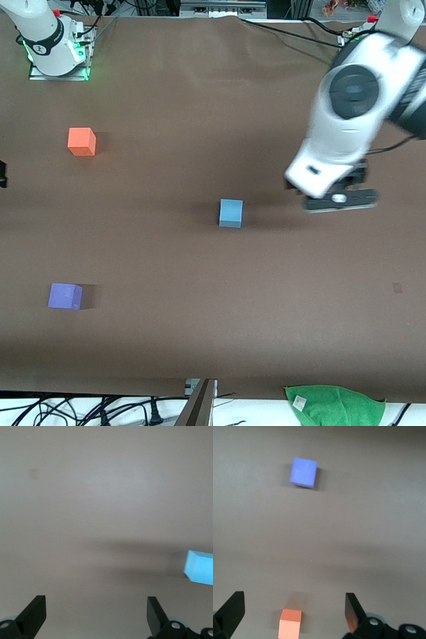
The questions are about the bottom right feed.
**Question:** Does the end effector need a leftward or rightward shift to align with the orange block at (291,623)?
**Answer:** Left.

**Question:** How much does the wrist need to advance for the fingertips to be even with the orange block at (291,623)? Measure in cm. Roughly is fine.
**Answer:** Estimated 31cm.

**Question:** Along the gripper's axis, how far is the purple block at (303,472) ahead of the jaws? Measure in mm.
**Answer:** Roughly 290mm ahead of the tips.

